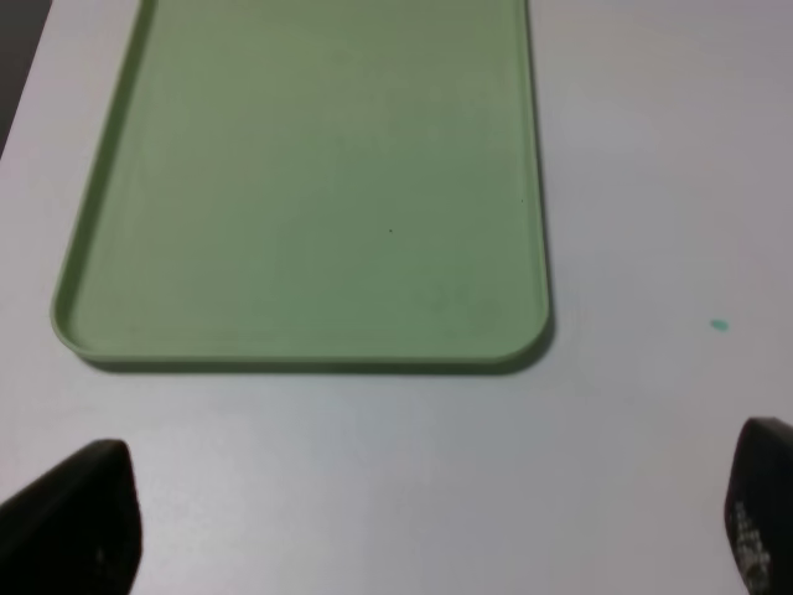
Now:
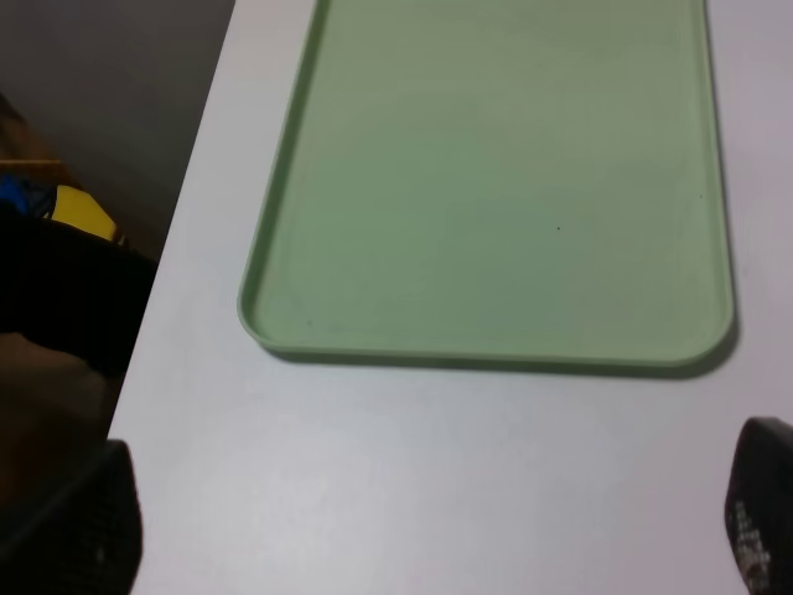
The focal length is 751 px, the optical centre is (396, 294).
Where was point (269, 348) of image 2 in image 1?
[87, 359]
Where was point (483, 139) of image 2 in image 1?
[317, 140]
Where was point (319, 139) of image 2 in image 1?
[144, 136]
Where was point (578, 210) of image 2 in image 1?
[409, 212]
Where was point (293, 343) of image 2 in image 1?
[113, 353]
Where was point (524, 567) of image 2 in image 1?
[355, 568]
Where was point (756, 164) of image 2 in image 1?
[571, 169]
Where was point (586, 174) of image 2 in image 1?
[417, 176]
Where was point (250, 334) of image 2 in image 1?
[65, 344]
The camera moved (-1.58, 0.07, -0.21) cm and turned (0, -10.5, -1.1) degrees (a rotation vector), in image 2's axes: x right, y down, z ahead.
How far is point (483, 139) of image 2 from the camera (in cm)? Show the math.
Match in image 1: (317, 140)
Lens distortion: small
Without the rotation = (317, 140) rotated by (0, 10.5, 1.1) degrees = (458, 140)
Parallax in x = 458 - 483 = -25 px
Pixels from centre = 458 - 396 = 62 px
Depth = (focal length * move right - pixels from centre * move ahead) / parallax = (751 * (-1.58) - 62 * (-0.21)) / (-25) = (-1186.58 - (-13.02)) / (-25) = -1173.56 / (-25) = 46.9 cm
